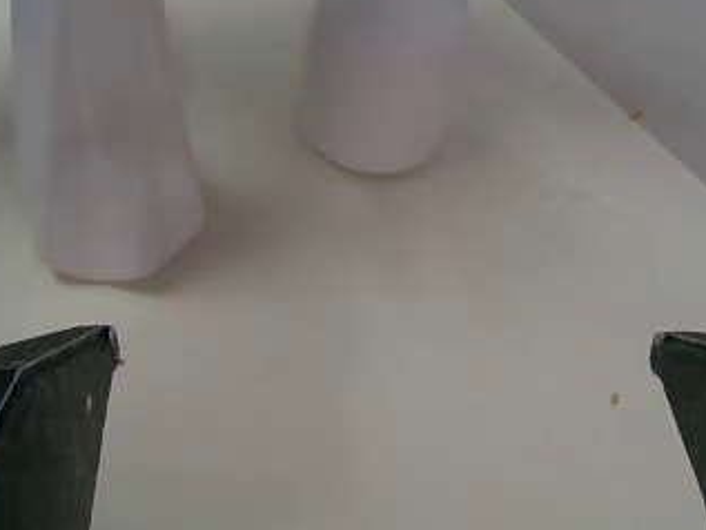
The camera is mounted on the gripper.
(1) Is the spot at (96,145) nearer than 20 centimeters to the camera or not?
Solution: no
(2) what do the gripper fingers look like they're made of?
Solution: Dark plastic or rubber, by the look
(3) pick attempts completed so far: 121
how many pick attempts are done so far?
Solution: 121 pick attempts have been completed so far.
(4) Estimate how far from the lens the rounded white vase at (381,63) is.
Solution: Depth: 34 centimeters.
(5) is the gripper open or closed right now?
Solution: The gripper is open, with its two fingers wide apart.
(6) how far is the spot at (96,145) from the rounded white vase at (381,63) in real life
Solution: About 12 centimeters, straight-line.
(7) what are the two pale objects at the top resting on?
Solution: They're standing next to each other on a pale, off-white flat surface.
